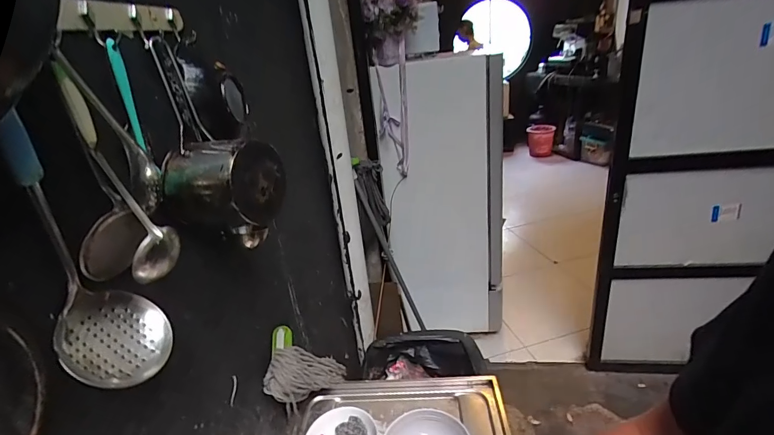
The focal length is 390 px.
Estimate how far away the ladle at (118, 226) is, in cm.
42.1
